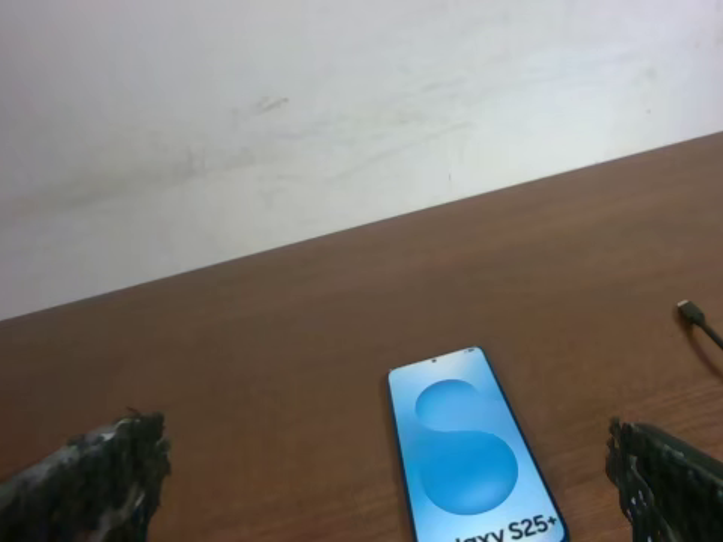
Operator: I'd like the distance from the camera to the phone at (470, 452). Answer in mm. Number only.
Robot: 290
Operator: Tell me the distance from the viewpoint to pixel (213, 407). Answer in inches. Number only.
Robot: 15.7
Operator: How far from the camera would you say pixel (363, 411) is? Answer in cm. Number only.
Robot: 34.9
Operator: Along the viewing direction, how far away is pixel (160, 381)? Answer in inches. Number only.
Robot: 17.6
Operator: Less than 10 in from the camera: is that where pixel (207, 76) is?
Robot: no
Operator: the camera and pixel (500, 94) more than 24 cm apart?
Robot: yes
